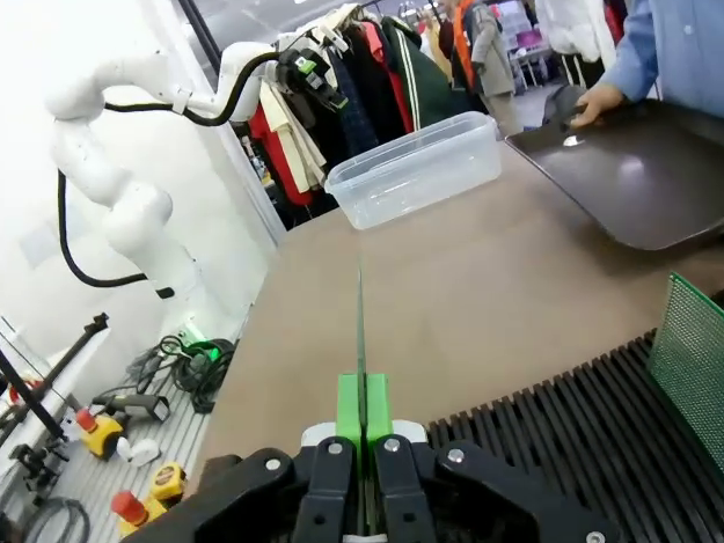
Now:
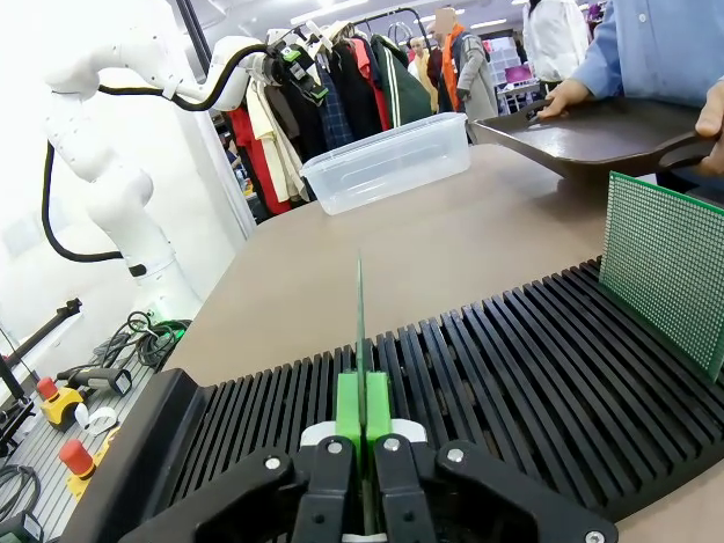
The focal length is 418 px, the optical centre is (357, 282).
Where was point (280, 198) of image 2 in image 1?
[301, 189]
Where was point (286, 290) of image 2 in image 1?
[324, 333]
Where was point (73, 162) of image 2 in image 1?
[87, 189]
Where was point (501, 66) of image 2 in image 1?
[511, 31]
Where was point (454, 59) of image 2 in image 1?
[466, 32]
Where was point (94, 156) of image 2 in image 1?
[108, 182]
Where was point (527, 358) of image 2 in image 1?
[575, 464]
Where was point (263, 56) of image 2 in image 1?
[275, 63]
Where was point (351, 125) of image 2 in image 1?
[368, 109]
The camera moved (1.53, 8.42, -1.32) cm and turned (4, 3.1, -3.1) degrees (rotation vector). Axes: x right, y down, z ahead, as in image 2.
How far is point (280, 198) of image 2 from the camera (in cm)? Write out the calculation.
Match in image 1: (301, 189)
Lens distortion: small
Corrected for the turn = (301, 189) rotated by (-4, -3.1, 3.1) degrees = (283, 215)
Shift in y = 215 - 198 = 17 px
Pixels from centre = 215 - 282 = -67 px
Depth = (focal length × move down - pixels from centre × move ahead) / shift = (418 × 8.42 - (-67) × (-1.32)) / 17 = (3519.56 - 88.44) / 17 = 3431.12 / 17 = 201.8 cm
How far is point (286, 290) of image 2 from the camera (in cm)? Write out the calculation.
Match in image 1: (324, 333)
Lens distortion: small
Corrected for the turn = (324, 333) rotated by (-4, -3.1, 3.1) degrees = (297, 361)
Shift in y = 361 - 290 = 71 px
Pixels from centre = 361 - 282 = 79 px
Depth = (focal length × move down - pixels from centre × move ahead) / shift = (418 × 8.42 - 79 × (-1.32)) / 71 = (3519.56 - (-104.28)) / 71 = 3623.84 / 71 = 51.0 cm
